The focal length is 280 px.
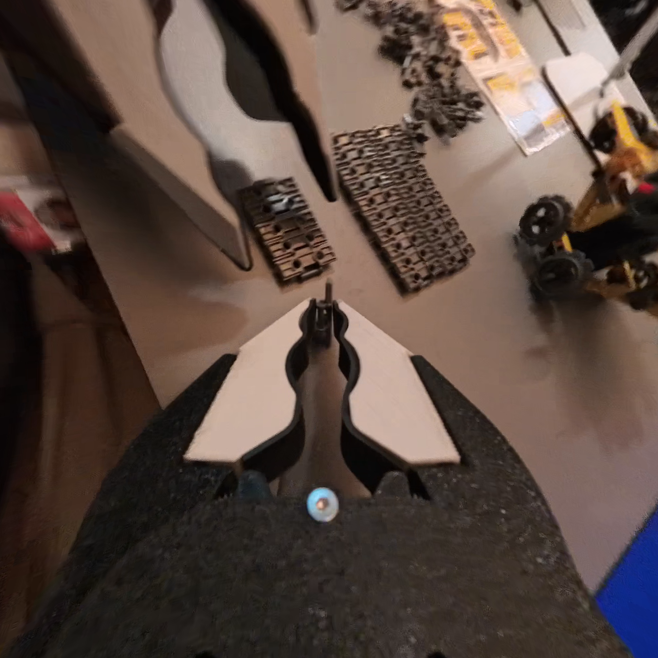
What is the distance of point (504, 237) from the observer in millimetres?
243

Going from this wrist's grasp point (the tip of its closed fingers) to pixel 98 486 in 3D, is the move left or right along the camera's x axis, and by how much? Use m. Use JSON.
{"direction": "left", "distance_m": 0.158}

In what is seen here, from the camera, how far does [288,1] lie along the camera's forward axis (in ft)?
0.347

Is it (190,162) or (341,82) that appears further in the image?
(341,82)

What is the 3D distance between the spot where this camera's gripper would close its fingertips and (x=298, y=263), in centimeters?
3.1

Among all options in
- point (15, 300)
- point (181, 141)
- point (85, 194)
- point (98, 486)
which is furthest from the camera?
point (98, 486)

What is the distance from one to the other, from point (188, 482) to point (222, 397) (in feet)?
0.078

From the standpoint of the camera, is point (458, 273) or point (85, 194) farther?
point (458, 273)

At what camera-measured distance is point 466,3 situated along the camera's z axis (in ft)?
1.019

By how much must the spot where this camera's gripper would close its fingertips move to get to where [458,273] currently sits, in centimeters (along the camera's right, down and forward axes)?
(10.0, -2.8, 6.1)

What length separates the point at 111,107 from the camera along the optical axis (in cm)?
8.3

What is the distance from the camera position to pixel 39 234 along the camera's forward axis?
206 mm

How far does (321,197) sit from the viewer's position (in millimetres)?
185

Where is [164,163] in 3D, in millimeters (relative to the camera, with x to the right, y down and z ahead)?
(-57, -57, 95)

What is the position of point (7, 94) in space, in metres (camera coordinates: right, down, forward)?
(-0.179, -0.130, 0.154)

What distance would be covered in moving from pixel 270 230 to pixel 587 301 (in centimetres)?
30.4

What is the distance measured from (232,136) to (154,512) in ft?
0.647

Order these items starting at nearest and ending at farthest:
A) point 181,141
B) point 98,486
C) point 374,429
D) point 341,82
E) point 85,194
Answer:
point 374,429 → point 181,141 → point 85,194 → point 98,486 → point 341,82

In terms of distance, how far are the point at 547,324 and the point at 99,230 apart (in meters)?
0.320

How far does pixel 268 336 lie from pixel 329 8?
0.299 m

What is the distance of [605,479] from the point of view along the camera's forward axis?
22.1cm

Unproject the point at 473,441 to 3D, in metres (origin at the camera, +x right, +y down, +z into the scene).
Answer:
(0.035, 0.028, 0.068)

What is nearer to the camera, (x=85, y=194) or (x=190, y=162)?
(x=190, y=162)

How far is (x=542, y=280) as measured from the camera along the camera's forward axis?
0.230 metres

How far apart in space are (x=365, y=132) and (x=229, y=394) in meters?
0.211

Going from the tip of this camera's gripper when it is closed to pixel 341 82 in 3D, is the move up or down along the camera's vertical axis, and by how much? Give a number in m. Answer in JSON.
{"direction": "up", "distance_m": 0.178}

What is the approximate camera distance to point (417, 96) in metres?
0.233
